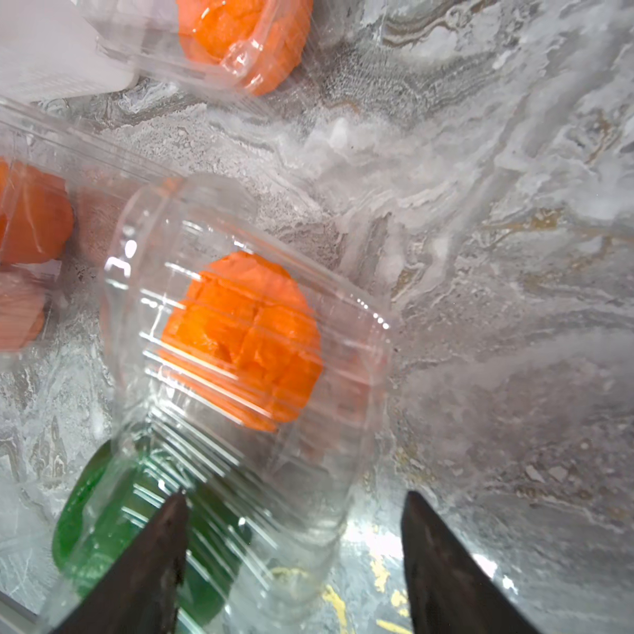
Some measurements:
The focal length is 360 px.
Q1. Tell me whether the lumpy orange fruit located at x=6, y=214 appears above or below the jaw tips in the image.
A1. above

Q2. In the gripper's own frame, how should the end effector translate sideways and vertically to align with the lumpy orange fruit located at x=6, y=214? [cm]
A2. 19.6 centimetres to the left / 3.4 centimetres up

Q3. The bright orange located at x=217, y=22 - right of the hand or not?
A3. nope

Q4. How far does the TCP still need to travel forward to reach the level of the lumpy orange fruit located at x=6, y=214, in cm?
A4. about 18.0 centimetres

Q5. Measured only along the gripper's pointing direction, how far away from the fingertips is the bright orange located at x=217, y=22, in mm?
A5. about 132 millimetres

